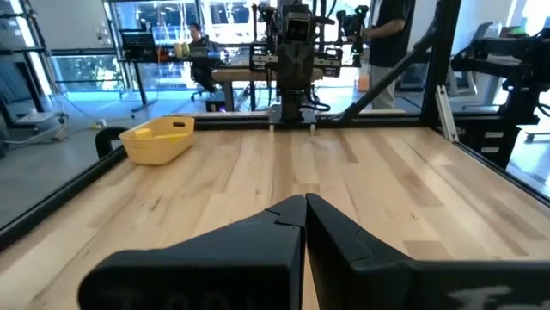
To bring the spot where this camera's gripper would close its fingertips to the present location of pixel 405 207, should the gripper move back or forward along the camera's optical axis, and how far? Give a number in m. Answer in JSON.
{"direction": "forward", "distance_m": 0.294}

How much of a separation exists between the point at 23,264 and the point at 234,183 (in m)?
0.284

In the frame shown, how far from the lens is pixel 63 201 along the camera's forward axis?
16.90 inches

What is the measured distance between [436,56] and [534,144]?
310.5 centimetres

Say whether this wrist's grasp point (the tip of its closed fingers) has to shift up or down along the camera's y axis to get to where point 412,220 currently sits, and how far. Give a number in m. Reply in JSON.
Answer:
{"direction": "down", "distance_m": 0.065}

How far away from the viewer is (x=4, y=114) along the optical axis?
3.196 m

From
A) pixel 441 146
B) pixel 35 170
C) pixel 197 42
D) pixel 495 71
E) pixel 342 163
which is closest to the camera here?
pixel 342 163

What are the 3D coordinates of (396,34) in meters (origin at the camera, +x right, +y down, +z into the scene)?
(0.930, -0.961, 2.163)

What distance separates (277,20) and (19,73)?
14.504ft

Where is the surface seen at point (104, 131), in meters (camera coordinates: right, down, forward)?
(-0.396, -0.061, 0.631)

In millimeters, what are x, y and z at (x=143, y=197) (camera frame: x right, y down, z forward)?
(-216, 64, 447)

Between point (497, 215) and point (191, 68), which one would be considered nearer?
point (497, 215)

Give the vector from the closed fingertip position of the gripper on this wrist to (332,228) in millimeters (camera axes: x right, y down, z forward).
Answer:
(4, 0, -36)

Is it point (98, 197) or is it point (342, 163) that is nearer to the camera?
point (98, 197)

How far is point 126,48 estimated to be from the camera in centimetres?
399.2

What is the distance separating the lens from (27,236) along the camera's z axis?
36.2 centimetres

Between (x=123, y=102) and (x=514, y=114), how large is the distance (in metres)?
5.079

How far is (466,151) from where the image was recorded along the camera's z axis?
1.929ft

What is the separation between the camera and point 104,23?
4162 mm

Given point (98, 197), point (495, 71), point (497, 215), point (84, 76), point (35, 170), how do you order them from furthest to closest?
point (84, 76) > point (35, 170) > point (495, 71) > point (98, 197) > point (497, 215)

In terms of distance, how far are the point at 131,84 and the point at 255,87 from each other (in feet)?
8.811

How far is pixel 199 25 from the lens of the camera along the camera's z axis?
4160mm

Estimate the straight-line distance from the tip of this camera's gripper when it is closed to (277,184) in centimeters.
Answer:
36.9

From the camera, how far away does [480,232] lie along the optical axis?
1.155 feet

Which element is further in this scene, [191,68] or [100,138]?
[191,68]

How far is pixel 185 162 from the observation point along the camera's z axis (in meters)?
0.568

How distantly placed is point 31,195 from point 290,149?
246.6 cm
